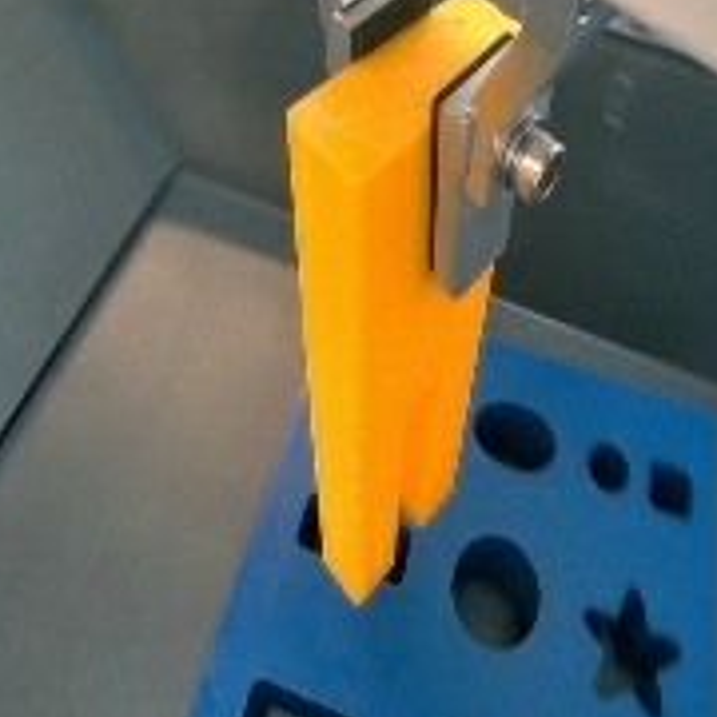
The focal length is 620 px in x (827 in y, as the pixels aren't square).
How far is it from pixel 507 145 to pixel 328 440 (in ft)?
0.301

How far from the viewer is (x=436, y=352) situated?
0.578 feet

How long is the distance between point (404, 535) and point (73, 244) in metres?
0.280

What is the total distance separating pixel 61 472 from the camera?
39.0 centimetres

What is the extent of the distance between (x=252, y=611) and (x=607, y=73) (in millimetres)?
287

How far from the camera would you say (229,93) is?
446mm

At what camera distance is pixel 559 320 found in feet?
1.409

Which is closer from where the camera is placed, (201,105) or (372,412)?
(372,412)

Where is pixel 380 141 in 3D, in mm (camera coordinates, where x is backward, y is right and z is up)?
(-119, 4, 32)

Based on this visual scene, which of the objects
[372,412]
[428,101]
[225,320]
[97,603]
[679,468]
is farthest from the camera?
[225,320]

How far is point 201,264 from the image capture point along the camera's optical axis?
45.6cm

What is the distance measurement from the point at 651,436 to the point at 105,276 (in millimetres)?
370

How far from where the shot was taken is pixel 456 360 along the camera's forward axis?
18.7cm

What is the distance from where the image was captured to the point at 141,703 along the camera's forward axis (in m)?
0.334

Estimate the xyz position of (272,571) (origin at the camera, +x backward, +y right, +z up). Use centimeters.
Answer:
(-30.9, -4.1, -7.8)

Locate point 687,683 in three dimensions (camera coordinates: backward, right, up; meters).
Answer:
(-0.281, 0.153, -0.113)

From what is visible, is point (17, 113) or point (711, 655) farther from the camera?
point (17, 113)

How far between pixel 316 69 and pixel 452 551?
249 millimetres

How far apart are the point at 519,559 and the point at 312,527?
110 millimetres

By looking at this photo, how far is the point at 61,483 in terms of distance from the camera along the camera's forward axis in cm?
38.7

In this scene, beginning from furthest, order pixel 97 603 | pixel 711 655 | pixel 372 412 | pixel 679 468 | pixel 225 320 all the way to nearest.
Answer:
pixel 225 320 → pixel 97 603 → pixel 679 468 → pixel 711 655 → pixel 372 412

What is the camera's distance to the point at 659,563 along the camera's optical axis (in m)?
0.304

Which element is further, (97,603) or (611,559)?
(97,603)
